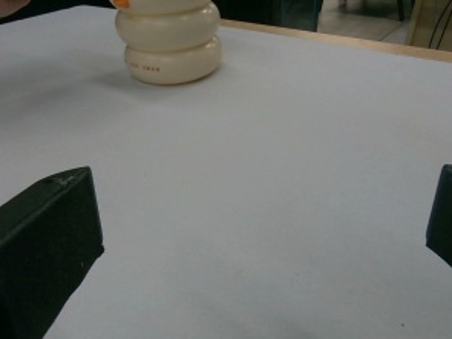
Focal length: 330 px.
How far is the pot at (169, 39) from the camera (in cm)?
32.3
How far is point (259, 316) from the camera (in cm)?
14.4
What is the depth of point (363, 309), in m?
0.144
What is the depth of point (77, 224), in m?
0.079
